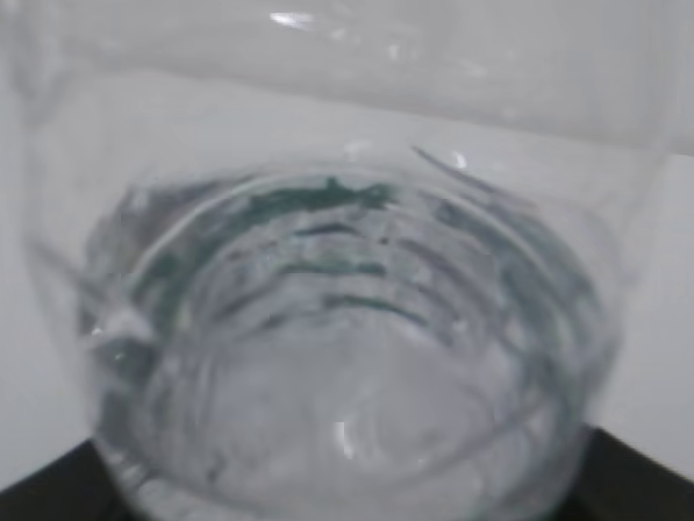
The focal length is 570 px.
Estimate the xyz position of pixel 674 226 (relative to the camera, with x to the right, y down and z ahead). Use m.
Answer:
(0.183, -0.019, 0.321)

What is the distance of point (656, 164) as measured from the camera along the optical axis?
1.238 feet

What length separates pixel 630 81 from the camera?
15.26 inches

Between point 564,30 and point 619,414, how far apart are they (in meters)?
0.27

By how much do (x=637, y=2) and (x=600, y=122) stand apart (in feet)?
0.27

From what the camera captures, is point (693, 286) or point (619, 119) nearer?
point (693, 286)

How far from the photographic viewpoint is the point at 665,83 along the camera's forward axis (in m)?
0.38

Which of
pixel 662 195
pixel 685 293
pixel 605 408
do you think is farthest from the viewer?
pixel 662 195

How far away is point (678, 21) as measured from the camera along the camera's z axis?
0.36 metres

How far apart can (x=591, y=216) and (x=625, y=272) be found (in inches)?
1.96

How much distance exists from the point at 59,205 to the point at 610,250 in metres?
0.29

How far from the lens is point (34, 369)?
22.0 centimetres

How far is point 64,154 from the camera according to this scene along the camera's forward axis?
0.34 m

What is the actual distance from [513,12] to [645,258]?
0.19 meters

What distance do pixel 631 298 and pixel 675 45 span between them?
200 mm

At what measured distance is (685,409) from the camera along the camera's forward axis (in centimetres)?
22.3

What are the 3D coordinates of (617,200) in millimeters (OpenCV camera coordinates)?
(161, -36, 341)

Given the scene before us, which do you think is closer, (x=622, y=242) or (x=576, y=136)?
(x=622, y=242)

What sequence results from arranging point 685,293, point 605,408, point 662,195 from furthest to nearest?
1. point 662,195
2. point 685,293
3. point 605,408

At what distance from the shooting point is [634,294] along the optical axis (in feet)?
0.90

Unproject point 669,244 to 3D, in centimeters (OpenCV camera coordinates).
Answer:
(17.2, -0.9, 30.7)

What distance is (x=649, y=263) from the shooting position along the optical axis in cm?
29.4

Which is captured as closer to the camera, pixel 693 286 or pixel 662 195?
pixel 693 286
